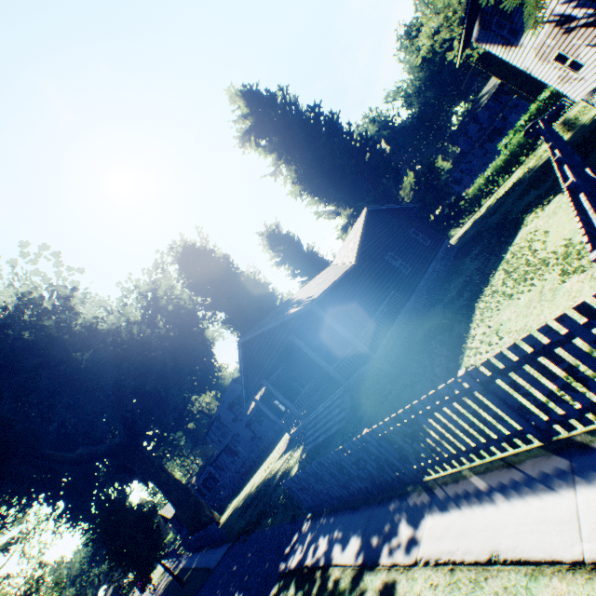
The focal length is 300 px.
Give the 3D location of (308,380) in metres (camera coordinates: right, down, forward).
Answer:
(0.86, 6.59, 23.83)

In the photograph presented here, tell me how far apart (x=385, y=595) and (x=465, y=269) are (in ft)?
47.2

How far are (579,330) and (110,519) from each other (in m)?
26.4

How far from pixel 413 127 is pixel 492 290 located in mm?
69729

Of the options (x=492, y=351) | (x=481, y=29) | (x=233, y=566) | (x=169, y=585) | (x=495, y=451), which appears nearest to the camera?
(x=495, y=451)

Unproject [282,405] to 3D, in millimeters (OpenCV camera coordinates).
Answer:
(-1435, 10044, 27828)

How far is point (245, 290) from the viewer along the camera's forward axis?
27109 mm

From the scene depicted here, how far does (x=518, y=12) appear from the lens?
14.1 meters

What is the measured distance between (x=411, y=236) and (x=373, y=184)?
733 cm

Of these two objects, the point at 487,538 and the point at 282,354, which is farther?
the point at 282,354

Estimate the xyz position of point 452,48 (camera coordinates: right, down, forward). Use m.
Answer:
(32.86, -53.11, 63.53)

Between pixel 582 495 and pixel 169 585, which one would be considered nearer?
pixel 582 495

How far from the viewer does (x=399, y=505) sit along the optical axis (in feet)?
17.5

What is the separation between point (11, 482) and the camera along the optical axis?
70.9 feet

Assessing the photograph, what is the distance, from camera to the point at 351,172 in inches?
985

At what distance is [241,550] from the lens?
42.5 ft

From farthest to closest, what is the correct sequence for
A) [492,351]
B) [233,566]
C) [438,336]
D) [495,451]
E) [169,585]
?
[169,585] > [233,566] > [438,336] > [492,351] > [495,451]

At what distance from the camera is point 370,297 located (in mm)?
17016

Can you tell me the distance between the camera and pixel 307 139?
25922 millimetres

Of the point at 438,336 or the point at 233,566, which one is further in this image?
the point at 233,566

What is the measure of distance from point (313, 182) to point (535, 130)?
70.2 feet

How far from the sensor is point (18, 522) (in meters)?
32.7

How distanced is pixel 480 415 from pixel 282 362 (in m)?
18.0
